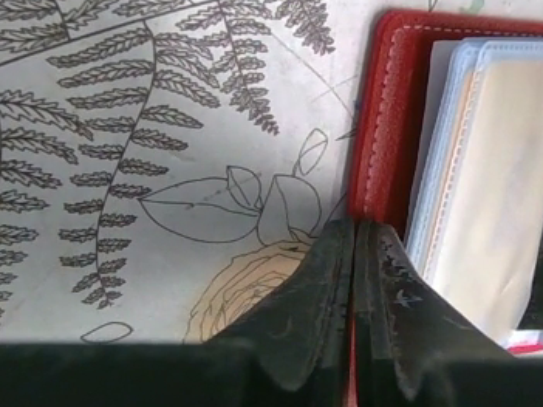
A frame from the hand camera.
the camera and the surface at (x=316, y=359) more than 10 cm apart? Nope.
